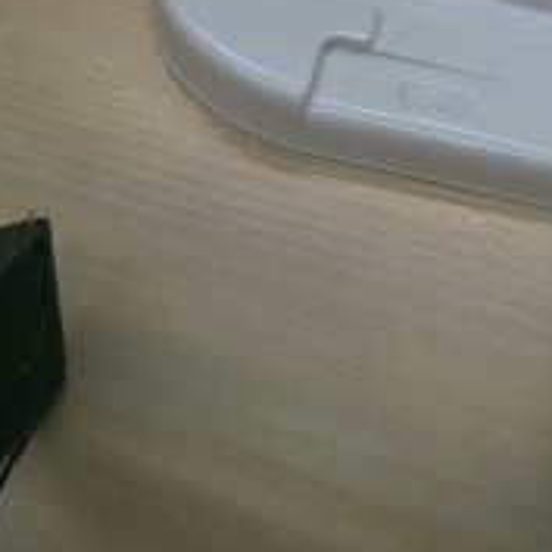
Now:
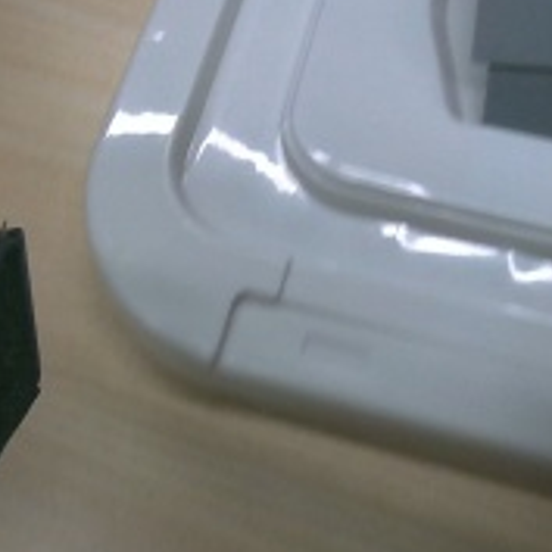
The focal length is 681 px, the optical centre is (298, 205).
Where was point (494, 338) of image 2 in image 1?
out of view
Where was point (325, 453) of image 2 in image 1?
[421, 212]
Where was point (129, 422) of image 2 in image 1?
[202, 186]
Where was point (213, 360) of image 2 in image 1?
[305, 97]
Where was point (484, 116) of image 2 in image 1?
out of view
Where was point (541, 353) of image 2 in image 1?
out of view
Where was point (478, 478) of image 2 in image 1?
out of view
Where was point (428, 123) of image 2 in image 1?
out of view
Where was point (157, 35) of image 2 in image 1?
out of view
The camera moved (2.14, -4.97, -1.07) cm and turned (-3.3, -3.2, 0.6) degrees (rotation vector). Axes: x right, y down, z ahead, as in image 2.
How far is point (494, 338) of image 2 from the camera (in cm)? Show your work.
Same point in image 1: out of view, so can't triangulate
Depth ≈ 11.9 cm
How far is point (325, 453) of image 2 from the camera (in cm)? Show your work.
Same point in image 1: (421, 212)
Lens distortion: small
Corrected for the turn = (421, 212) rotated by (3.3, 3.2, -0.6) degrees = (461, 171)
Shift in y = 171 − 453 = -282 px
Pixels from centre = 171 − 205 = -34 px
Depth = (focal length × move down − pixels from centre × move ahead) / shift = (681 × (-4.97) − (-34) × (-1.07)) / (-282) = (-3384.57 − 36.38) / (-282) = -3420.95 / (-282) = 12.1 cm
